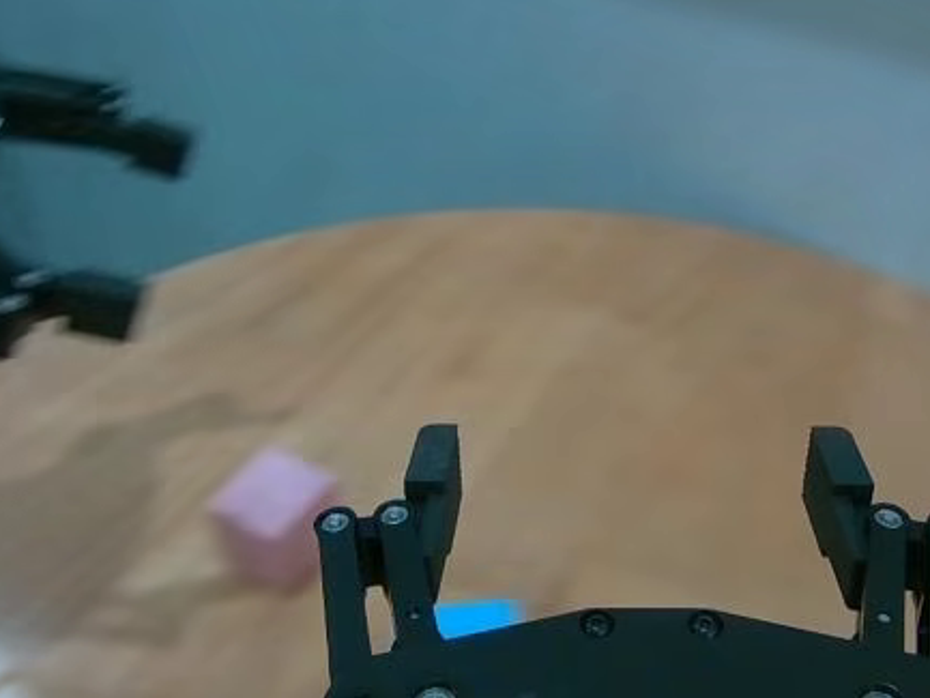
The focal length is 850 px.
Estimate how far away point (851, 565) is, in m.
0.132
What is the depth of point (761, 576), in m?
0.299
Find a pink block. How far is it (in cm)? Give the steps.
Pixel: (269, 501)
Endpoints: (253, 578), (285, 451)
Size in pixels = √((285 - 253)² + (578 - 451)²) = 131 px
True size ≈ 4.2 cm
Distance from the camera = focal length · true size / size in pixels = 850 · 4.2 / 131 = 27.3 cm
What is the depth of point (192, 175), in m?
0.989
